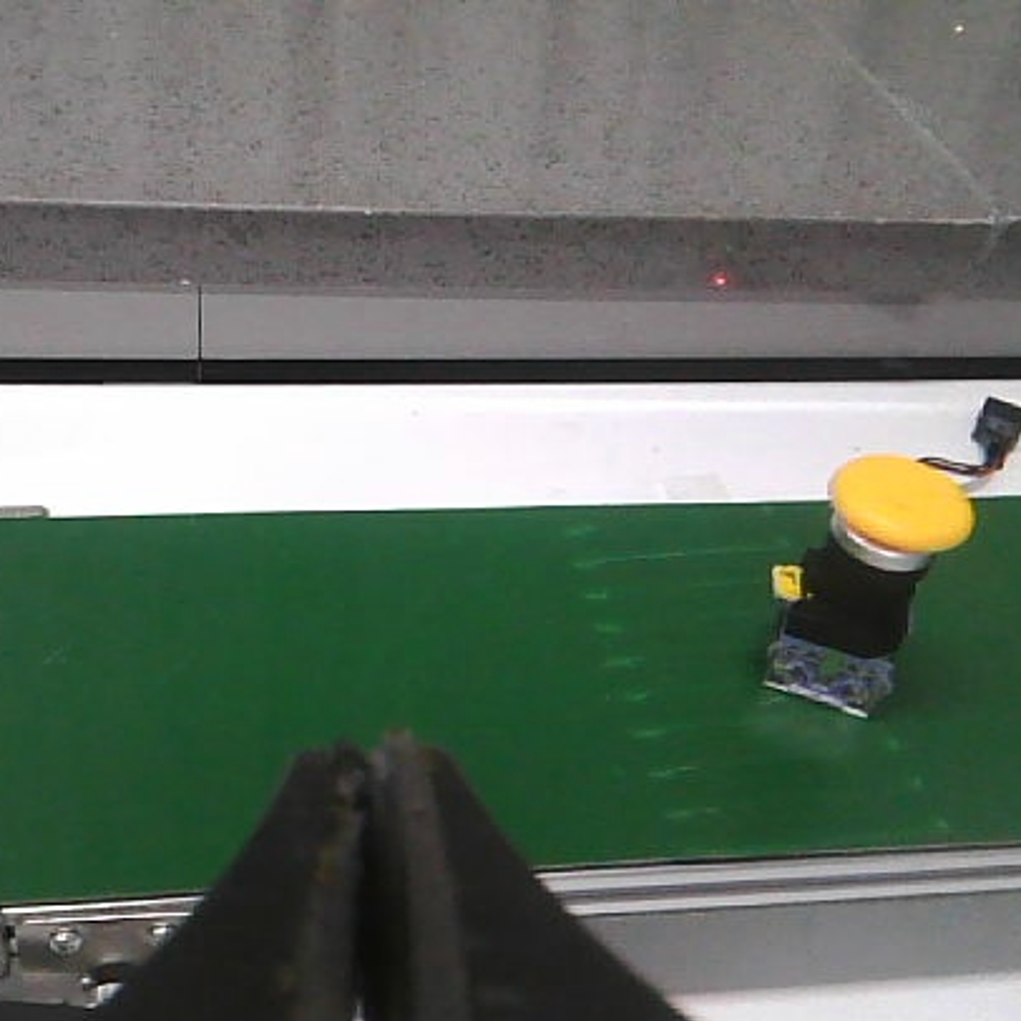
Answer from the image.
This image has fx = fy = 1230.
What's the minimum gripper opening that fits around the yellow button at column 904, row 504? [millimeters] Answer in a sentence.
The true width of the yellow button at column 904, row 504 is 37 mm.
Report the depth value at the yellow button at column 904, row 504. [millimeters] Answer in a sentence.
The camera sees the yellow button at column 904, row 504 at a depth of 350 mm.
